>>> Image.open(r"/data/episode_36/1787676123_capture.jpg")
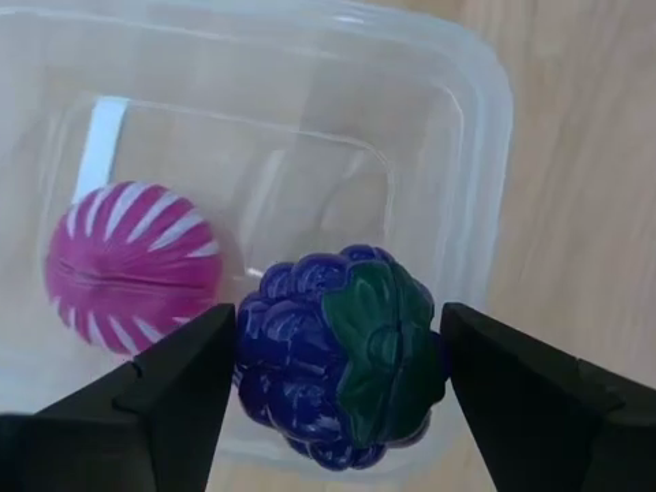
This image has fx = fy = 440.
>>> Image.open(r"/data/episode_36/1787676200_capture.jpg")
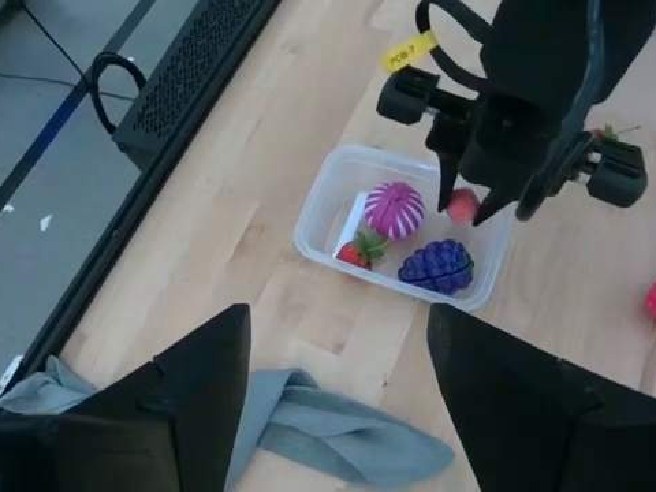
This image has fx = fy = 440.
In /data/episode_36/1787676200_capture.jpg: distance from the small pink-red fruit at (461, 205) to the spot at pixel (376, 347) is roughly 145 mm
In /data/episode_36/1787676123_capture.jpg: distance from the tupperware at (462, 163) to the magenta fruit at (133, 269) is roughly 123 mm
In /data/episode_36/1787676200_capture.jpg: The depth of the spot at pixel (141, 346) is 418 mm.
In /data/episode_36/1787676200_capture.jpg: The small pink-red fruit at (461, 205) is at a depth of 371 mm.
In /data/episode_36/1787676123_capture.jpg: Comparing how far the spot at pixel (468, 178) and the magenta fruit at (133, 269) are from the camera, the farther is the spot at pixel (468, 178).
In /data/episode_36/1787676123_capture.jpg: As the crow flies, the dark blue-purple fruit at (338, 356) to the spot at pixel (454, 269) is 91 mm.
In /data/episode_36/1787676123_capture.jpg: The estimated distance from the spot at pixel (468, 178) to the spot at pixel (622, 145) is 58 mm.
